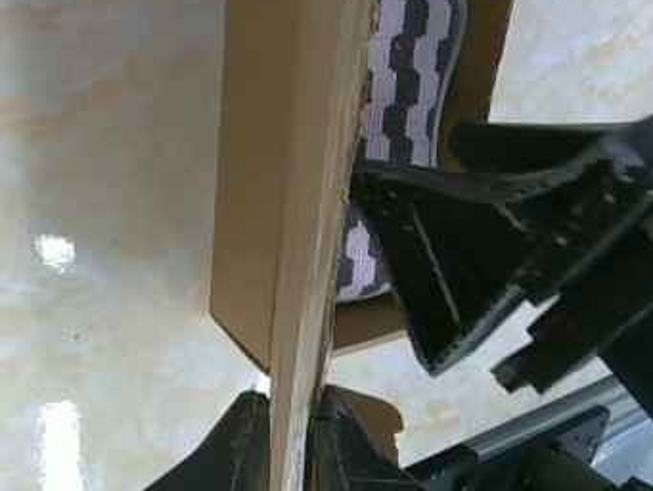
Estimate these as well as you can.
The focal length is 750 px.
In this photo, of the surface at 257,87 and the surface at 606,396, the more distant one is the surface at 606,396.
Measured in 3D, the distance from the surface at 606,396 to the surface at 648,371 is 488 mm.
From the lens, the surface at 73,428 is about 300 mm away.
